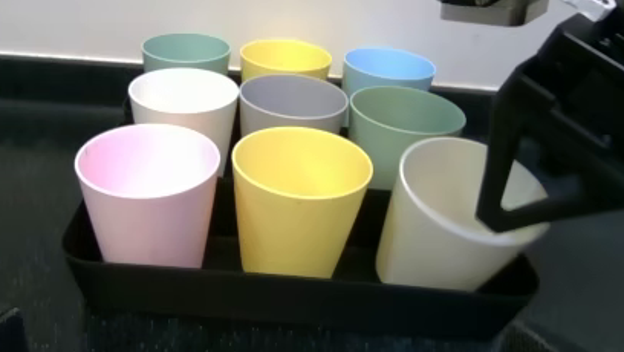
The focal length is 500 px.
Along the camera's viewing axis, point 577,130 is 19.5 centimeters out.
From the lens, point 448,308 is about 28.4 centimeters away.
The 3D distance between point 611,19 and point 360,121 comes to 16.1 centimeters.
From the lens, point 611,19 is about 20.7 centimeters away.
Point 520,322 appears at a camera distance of 32.7 centimeters.
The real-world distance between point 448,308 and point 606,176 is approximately 12.1 centimeters.
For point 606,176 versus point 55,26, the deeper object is point 55,26.
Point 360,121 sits 34.5 centimeters from the camera.
